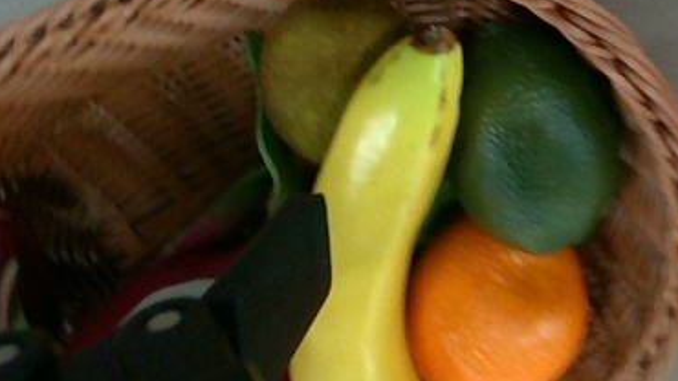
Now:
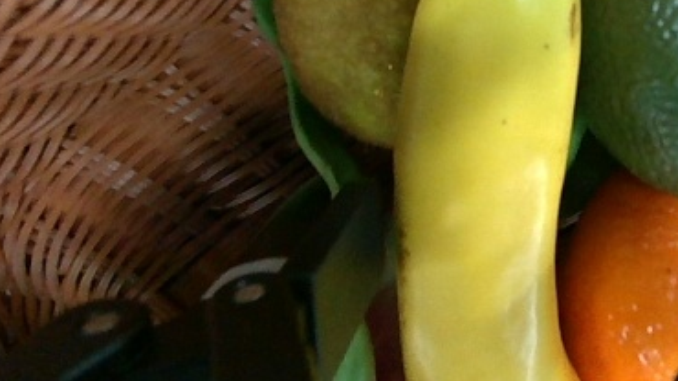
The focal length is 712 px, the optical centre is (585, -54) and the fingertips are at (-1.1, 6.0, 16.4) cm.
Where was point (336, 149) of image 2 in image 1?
[281, 156]
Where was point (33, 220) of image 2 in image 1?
[53, 152]
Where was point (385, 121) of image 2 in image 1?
[315, 147]
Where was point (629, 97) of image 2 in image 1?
[474, 171]
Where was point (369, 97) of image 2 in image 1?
[308, 130]
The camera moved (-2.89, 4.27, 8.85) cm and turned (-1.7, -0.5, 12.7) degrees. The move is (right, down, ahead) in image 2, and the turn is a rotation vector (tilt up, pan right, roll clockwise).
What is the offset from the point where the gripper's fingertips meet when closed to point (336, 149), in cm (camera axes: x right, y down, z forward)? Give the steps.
In image 1: (281, 156)
Lens distortion: small
With the camera's turn undone = (281, 156) rotated by (1.7, 0.5, -12.7) degrees = (342, 193)
Disparity in y = 193 - 149 = 44 px
Pixels from centre = 193 - (-54) = 247 px
Depth = (focal length * move down - pixels from centre * move ahead) / disparity = (712 * 4.27 - 247 * 8.85) / 44 = (3040.24 - 2185.95) / 44 = 854.29 / 44 = 19.4 cm
Right of the camera = (x - centre x) * depth / focal length = (336 - 585) * 19.4 / 712 = -6.8 cm
Down from the camera = (y - centre y) * depth / focal length = (149 - (-54)) * 19.4 / 712 = 5.5 cm
From the fingertips = (right, down, depth) - fingertips = (-6.8, 5.5, 19.4) - (-1.1, 6.0, 16.4) = (-5.7, -0.5, 3.0) cm
Would closing now pinch that exact spot? no
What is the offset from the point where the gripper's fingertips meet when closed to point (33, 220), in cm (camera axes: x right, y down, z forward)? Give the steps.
In image 1: (53, 152)
Lens distortion: small
With the camera's turn undone = (53, 152) rotated by (1.7, 0.5, -12.7) degrees = (123, 237)
Disparity in x = 123 - 33 = 90 px
Pixels from centre = 123 - 585 = -462 px
Depth = (focal length * move right - pixels from centre * move ahead) / disparity = (712 * (-2.89) - (-462) * 8.85) / 90 = (-2057.68 - (-4088.7)) / 90 = 2031.02 / 90 = 22.6 cm
Right of the camera ≈ -17.7 cm
Down from the camera ≈ 8.8 cm
From the fingertips = (right, down, depth) - fingertips = (-17.7, 8.8, 22.6) - (-1.1, 6.0, 16.4) = (-16.6, 2.8, 6.2) cm
Would closing now pinch that exact spot? no
